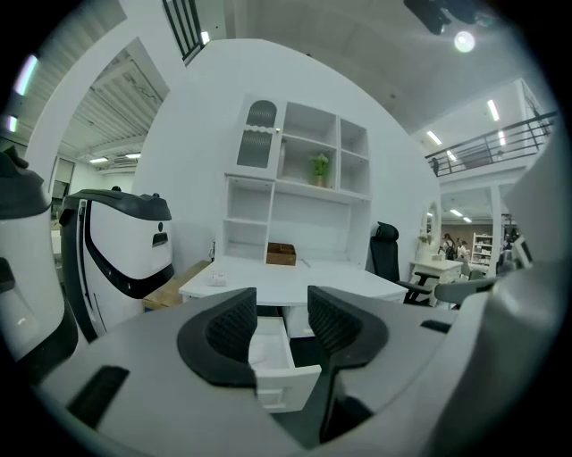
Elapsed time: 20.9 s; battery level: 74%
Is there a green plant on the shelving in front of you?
Yes, there is.

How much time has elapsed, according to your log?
The elapsed time is 20.9 s.

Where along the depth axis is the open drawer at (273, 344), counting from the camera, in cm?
The open drawer at (273, 344) sits about 38.8 centimeters away.

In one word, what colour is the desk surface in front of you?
White

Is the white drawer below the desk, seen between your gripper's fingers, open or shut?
It's open.

